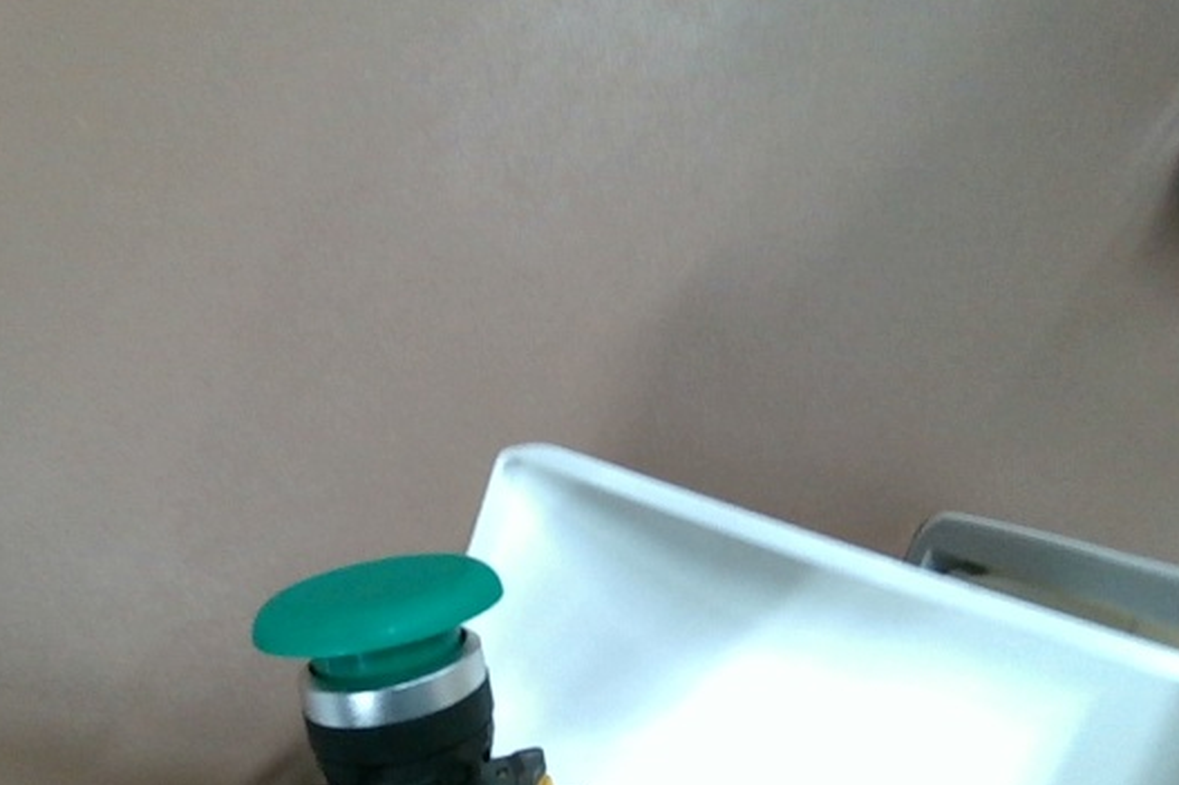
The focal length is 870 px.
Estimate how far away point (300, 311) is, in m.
0.284
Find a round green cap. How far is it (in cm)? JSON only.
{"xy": [379, 622], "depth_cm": 13.2}
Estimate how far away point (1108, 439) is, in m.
0.291
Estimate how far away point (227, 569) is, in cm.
29.7
